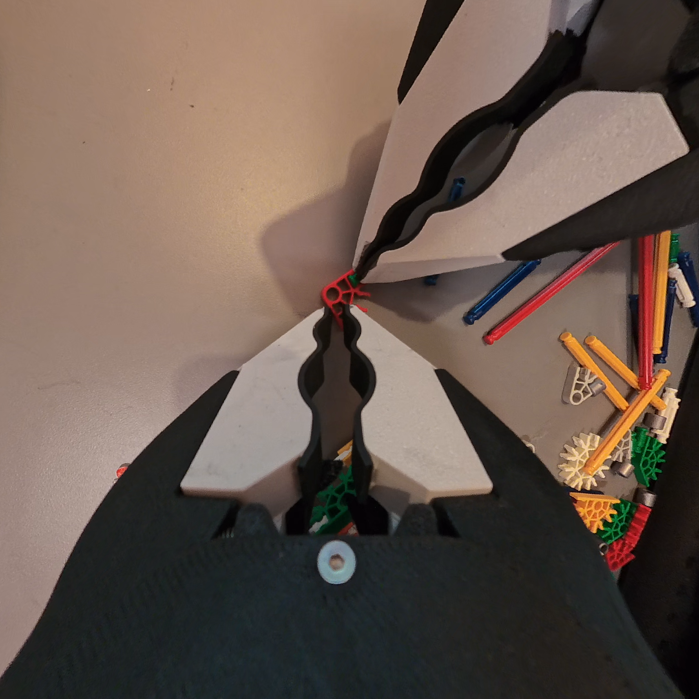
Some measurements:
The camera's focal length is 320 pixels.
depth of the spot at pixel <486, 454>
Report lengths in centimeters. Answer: 7.2 centimeters
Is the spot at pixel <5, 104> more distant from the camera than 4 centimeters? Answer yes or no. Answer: yes
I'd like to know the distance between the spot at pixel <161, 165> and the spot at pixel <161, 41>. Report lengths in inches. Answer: 1.8 inches
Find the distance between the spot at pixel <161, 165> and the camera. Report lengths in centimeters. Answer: 12.7 centimeters
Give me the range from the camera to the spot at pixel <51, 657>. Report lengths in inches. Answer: 1.7 inches
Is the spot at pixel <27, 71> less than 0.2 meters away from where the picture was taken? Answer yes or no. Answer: yes
